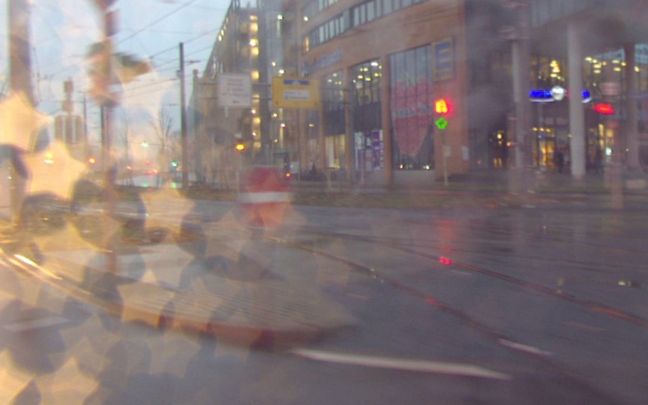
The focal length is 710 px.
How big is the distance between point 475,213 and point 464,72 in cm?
3115

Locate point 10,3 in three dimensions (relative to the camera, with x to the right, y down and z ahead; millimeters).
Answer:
(-6891, -4316, 16610)

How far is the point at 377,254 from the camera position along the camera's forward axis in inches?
496

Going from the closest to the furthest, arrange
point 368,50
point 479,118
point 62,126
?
point 62,126, point 479,118, point 368,50

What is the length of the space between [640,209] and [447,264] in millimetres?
11141

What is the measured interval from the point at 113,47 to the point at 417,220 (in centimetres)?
1142

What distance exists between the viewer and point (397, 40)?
57.2 meters

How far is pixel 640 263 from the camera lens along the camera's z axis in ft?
33.2

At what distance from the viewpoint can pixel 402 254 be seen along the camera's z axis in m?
12.6

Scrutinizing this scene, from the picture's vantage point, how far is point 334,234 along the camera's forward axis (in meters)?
6.75

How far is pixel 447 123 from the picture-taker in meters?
51.8

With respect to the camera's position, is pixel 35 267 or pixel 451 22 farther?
pixel 451 22

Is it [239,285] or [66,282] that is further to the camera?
[239,285]

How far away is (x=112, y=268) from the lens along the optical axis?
1082cm

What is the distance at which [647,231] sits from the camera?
14669 mm

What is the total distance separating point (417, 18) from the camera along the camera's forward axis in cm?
5453

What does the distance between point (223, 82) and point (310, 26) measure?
3174 centimetres

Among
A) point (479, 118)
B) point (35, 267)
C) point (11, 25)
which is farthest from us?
point (479, 118)

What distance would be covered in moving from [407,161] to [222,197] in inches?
835

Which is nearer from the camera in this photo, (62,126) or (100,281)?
(100,281)

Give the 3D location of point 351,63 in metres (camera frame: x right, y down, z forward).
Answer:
(2.64, -12.48, 65.17)

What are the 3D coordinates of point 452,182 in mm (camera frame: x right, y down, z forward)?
(9379, -1377, 50402)

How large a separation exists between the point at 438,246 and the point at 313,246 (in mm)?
6913
